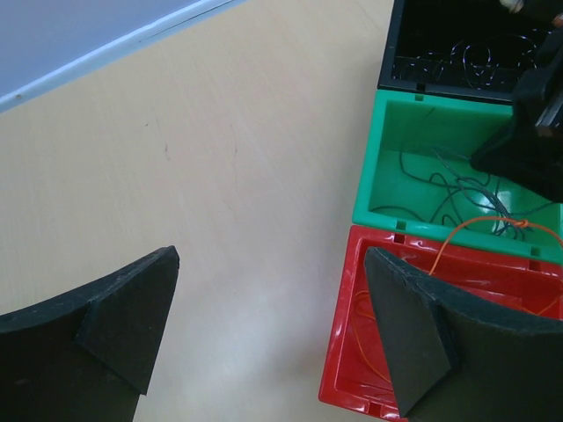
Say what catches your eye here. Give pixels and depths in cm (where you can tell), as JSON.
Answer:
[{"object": "red bin", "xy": [337, 352], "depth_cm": 22.1}, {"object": "orange strand", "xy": [522, 223]}, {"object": "green bin", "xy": [374, 158], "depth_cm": 26.1}, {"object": "black bin", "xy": [393, 53], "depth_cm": 28.9}]

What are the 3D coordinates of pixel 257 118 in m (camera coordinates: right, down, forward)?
(-0.029, -0.107, 0.376)

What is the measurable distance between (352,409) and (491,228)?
0.20 meters

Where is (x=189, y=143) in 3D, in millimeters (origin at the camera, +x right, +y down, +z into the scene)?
(-103, -79, 375)

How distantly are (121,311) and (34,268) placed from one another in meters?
0.32

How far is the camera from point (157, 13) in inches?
17.49

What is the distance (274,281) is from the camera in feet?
1.03

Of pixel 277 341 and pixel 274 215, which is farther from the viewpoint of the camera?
pixel 274 215

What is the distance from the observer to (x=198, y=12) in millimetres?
450

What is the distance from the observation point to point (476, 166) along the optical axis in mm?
288

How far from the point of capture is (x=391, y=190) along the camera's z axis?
1.083 feet

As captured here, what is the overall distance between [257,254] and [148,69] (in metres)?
0.28

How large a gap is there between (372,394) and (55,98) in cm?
47.5

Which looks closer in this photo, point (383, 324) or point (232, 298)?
point (383, 324)

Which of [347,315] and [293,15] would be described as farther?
[293,15]

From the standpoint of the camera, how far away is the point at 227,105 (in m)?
0.39

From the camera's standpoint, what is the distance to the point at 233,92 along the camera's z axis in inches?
15.42

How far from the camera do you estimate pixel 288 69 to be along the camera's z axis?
39.4 cm
